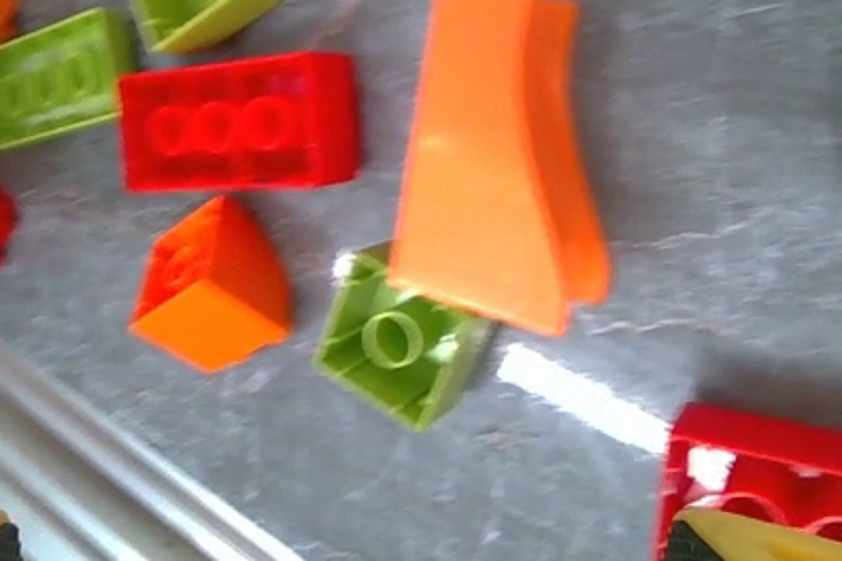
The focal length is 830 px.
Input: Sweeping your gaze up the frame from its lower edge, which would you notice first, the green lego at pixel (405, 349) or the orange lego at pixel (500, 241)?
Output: the green lego
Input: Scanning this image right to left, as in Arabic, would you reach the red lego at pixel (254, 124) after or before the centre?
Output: after
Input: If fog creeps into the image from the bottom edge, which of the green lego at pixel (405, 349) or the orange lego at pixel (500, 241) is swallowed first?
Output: the green lego
